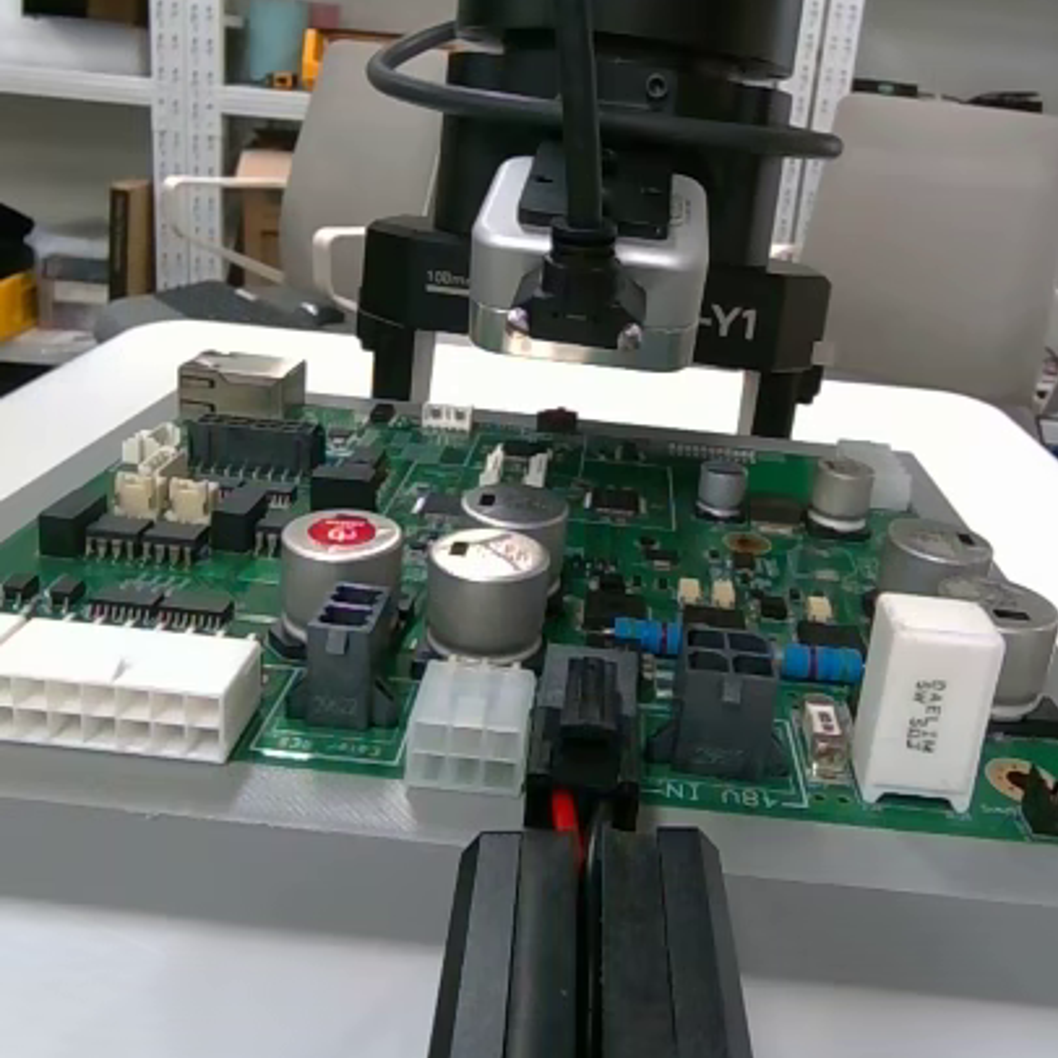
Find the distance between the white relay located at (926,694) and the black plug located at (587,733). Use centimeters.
~4.3 cm
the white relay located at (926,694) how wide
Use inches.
~0.6 in
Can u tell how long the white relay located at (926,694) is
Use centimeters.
~2.6 cm
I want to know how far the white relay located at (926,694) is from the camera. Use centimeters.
~12.7 cm
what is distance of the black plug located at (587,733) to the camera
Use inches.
~4.8 in
